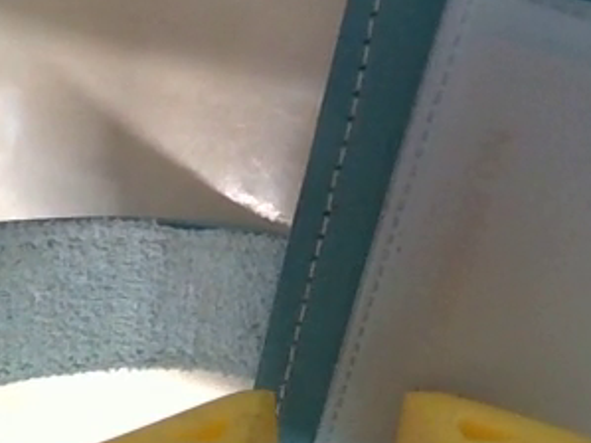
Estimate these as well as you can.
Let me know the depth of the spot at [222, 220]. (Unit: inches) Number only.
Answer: 3.9
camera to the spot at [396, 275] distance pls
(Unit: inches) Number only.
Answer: 3.4
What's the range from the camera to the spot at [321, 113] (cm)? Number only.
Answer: 8.6
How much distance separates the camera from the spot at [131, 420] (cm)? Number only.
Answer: 11.8
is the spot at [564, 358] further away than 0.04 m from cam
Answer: yes
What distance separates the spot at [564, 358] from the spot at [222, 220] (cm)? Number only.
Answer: 4.4
